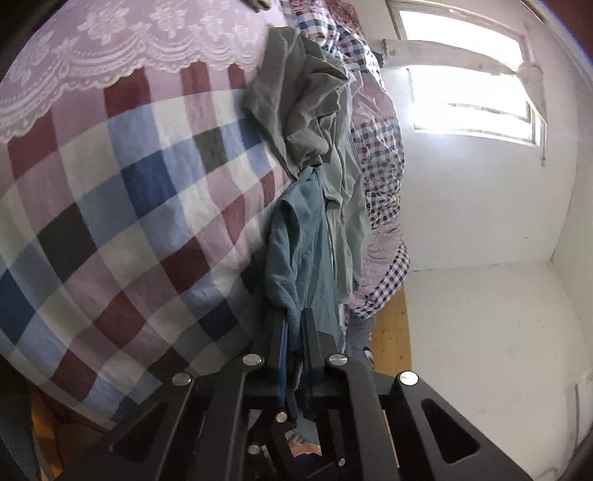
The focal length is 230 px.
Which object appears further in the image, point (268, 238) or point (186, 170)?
point (268, 238)

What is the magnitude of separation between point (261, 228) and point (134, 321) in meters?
0.118

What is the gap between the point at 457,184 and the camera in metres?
1.232

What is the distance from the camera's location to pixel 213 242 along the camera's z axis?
0.129 metres

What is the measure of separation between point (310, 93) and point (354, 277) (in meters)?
0.757

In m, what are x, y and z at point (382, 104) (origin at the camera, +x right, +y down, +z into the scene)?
(0.377, -0.640, 0.743)

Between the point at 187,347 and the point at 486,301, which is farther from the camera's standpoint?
the point at 486,301

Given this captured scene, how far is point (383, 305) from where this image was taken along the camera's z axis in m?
1.090

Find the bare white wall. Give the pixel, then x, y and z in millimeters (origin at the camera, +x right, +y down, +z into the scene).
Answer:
[481,333], at (1360, 549, 1143)

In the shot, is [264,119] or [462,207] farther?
[462,207]

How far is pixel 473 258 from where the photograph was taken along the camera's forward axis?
5.093 feet

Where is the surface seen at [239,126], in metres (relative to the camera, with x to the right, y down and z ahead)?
(-0.038, -0.093, 0.141)

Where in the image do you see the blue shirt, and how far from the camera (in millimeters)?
[297,237], 198 millimeters

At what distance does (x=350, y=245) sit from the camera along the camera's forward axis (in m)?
0.875

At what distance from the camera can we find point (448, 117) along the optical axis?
1.041 metres

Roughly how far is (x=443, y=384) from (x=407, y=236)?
1114 millimetres

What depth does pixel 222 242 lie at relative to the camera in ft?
0.446

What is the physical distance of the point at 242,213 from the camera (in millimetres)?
154

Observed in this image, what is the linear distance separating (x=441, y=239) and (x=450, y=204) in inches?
12.55
